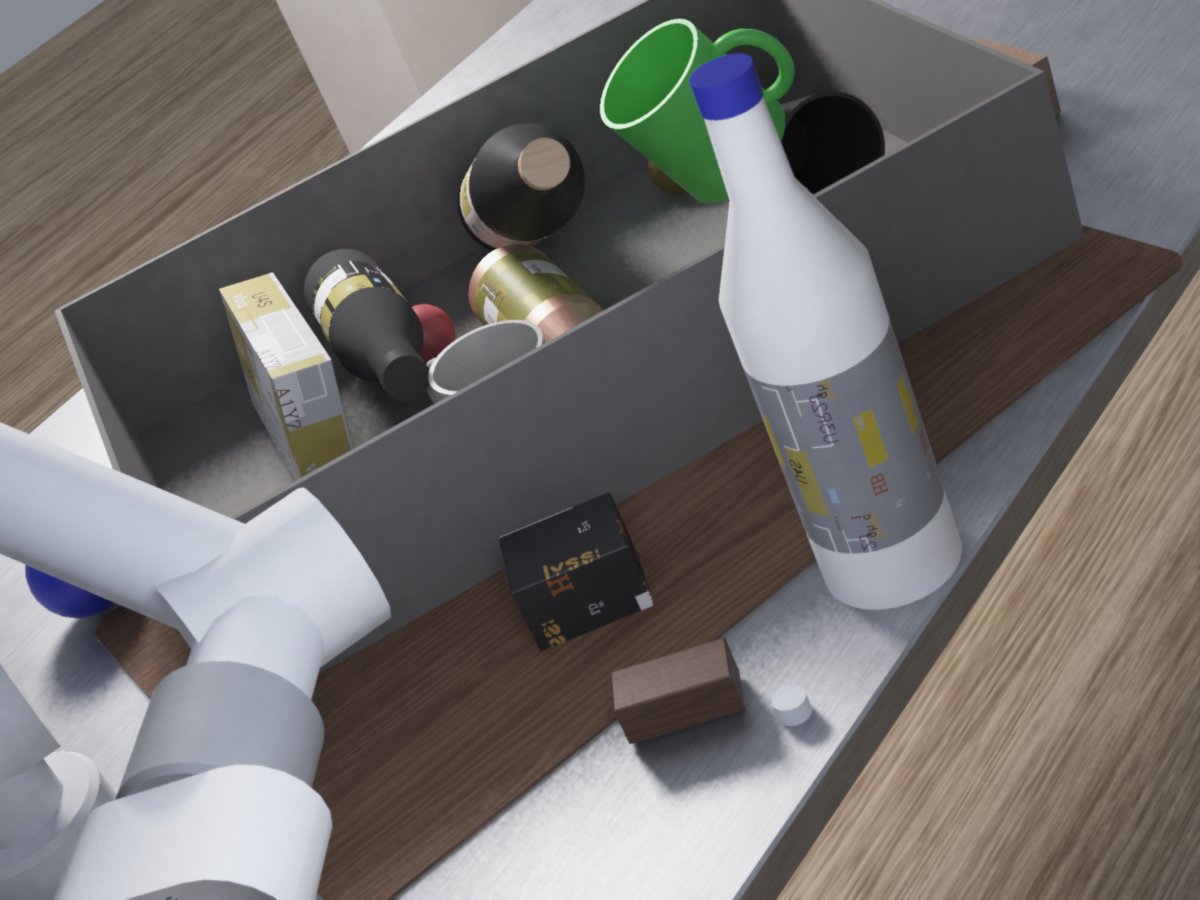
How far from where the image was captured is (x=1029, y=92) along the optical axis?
1.11 metres

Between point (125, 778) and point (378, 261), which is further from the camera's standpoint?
point (378, 261)

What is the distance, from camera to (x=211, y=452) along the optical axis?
1351 millimetres

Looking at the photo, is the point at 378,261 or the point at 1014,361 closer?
the point at 1014,361

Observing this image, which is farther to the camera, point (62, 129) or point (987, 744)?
point (62, 129)

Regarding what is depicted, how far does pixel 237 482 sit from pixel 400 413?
0.411ft

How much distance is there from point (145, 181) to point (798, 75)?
3.35m

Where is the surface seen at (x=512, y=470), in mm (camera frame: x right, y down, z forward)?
(-51, 12, 1088)

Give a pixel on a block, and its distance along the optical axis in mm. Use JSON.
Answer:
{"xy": [677, 691], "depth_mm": 935}

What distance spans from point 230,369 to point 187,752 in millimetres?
732

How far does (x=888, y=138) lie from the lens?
1.36 m

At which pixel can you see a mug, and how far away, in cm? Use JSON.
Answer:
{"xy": [679, 115], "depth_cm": 119.3}

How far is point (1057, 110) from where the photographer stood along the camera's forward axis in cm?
131.3

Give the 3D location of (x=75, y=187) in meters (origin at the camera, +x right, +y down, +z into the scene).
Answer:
(-1.332, -0.667, 4.702)

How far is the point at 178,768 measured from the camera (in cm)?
72.1

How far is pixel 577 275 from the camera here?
1367mm

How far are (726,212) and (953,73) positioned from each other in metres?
0.21

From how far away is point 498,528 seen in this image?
110.2 cm

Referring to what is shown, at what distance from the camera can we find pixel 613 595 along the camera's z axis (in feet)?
3.37
